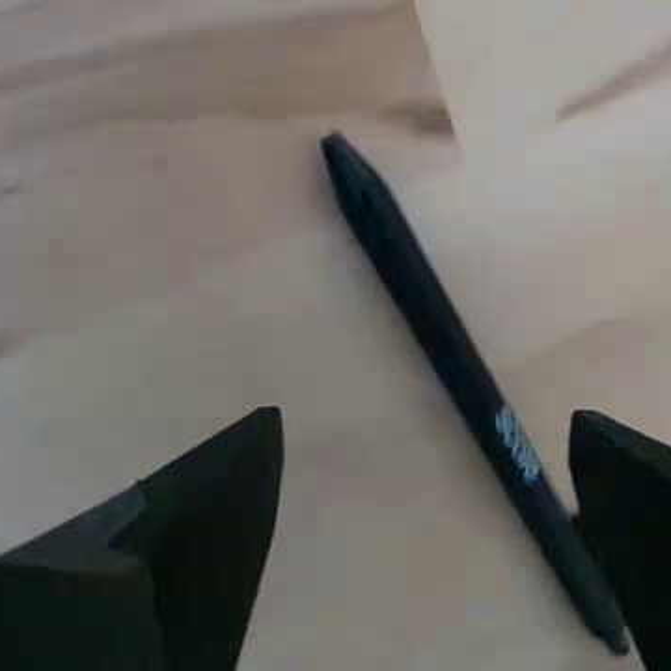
**Question:** lateral delta fingertips to the black pen at (x=470, y=392)
Roughly is fine.
**Answer:** 1 cm to the right.

